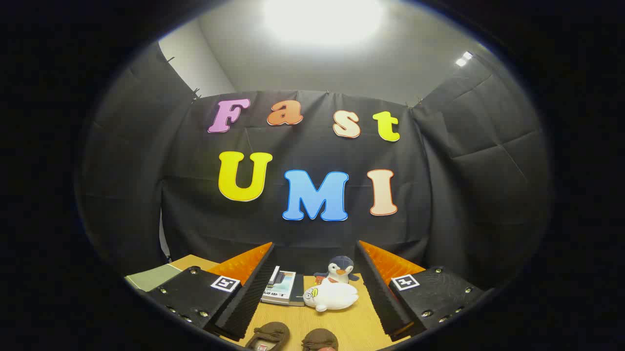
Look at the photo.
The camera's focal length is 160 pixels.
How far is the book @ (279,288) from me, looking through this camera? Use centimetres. 44.5 centimetres
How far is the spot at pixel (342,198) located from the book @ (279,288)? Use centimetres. 61.0 centimetres
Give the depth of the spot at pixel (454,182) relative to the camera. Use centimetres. 64.6 centimetres
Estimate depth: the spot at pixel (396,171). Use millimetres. 901 millimetres
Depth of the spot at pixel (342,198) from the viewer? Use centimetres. 87.0 centimetres
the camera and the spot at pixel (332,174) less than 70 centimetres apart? no
